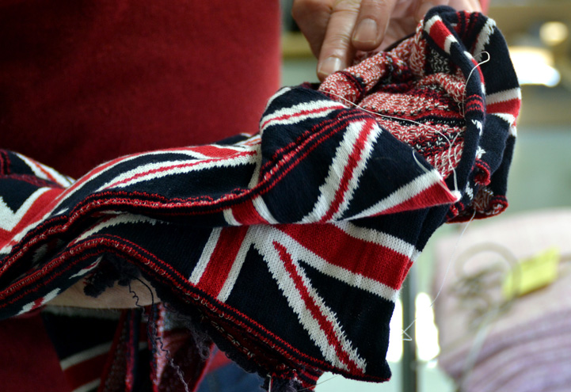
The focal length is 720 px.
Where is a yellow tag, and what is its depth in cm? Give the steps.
Location: (532, 274)
Edge pixels: (503, 293), (559, 255)
Apparent size = √((559 - 503)² + (293 - 255)²) = 68 px
True size ≈ 6.0 cm
Depth = focal length · true size / apparent size = 720 · 6.0 / 68 = 63.5 cm
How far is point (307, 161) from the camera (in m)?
0.271
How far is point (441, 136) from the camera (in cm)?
29.1
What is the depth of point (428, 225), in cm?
28.6
